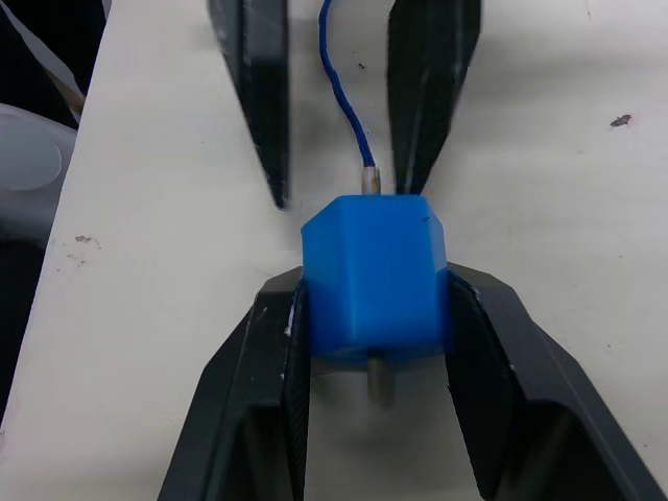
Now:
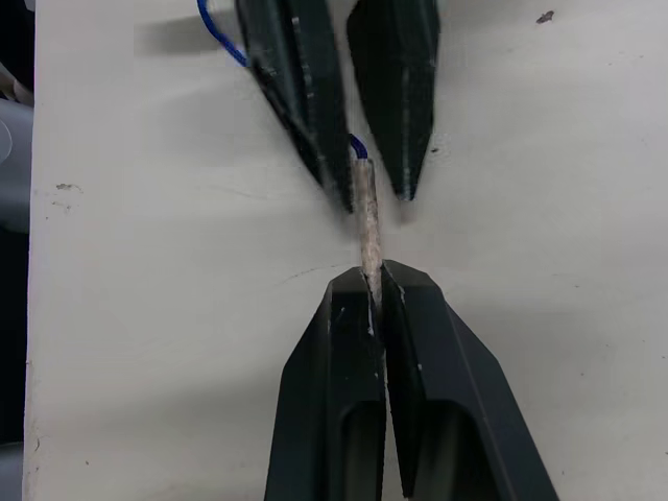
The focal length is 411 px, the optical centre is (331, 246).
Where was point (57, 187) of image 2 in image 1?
[76, 239]
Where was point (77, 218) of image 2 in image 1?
[89, 275]
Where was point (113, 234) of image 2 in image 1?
[121, 298]
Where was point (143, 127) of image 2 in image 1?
[174, 187]
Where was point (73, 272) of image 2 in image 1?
[72, 335]
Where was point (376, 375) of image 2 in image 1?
on the gripper
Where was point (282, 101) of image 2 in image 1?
moved
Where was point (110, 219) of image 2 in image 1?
[121, 281]
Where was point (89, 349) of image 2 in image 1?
[69, 427]
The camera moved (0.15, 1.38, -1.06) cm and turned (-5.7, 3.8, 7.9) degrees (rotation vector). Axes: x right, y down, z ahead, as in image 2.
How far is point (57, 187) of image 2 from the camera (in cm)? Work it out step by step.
Same point in image 1: (76, 239)
Lens distortion: small
With the camera's turn undone = (76, 239) rotated by (5.7, -3.8, -7.9) degrees = (35, 236)
Parallax in y = 236 - 187 = 49 px
Pixels from centre = 236 - 246 = -10 px
Depth = (focal length * move down - pixels from centre * move ahead) / parallax = (411 * 1.38 - (-10) * (-1.06)) / 49 = (567.18 - 10.6) / 49 = 556.58 / 49 = 11.4 cm
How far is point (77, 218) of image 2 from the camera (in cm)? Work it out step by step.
Same point in image 1: (89, 275)
Lens distortion: small
With the camera's turn undone = (89, 275) rotated by (5.7, -3.8, -7.9) degrees = (56, 271)
Parallax in y = 271 - 218 = 53 px
Pixels from centre = 271 - 246 = 25 px
Depth = (focal length * move down - pixels from centre * move ahead) / parallax = (411 * 1.38 - 25 * (-1.06)) / 53 = (567.18 - (-26.5)) / 53 = 593.68 / 53 = 11.2 cm
